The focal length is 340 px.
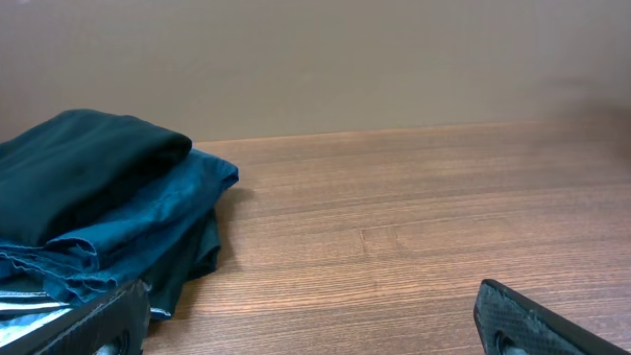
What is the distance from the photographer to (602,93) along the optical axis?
2.029 ft

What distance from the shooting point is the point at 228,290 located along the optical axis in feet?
1.031

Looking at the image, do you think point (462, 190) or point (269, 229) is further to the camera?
point (462, 190)

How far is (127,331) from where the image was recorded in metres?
0.085

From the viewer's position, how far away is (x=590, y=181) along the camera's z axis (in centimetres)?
44.5

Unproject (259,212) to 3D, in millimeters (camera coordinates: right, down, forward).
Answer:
(-70, 43, 421)

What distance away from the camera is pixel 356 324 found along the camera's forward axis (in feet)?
0.917

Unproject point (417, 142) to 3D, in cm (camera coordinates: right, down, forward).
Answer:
(17.2, -5.9, 56.9)

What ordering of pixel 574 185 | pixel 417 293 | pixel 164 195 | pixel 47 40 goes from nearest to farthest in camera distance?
pixel 417 293 → pixel 164 195 → pixel 574 185 → pixel 47 40

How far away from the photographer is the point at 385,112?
0.611 meters

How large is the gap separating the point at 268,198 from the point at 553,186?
1.225 feet

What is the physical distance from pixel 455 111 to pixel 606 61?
0.874 feet

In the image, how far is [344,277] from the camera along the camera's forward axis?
32.4cm

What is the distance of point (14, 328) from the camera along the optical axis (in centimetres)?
24.2

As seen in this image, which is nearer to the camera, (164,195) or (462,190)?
(164,195)

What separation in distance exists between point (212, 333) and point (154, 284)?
0.202 ft

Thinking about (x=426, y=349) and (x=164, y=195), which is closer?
(x=426, y=349)

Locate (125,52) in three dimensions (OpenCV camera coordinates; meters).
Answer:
(-0.297, -0.195, 0.523)

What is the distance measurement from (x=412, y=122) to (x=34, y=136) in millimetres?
547

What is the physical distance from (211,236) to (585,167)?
514mm

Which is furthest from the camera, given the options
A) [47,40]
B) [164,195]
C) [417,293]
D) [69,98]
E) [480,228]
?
[69,98]

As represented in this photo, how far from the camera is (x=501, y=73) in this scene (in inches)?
23.01

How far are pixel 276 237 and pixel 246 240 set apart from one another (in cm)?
3.3
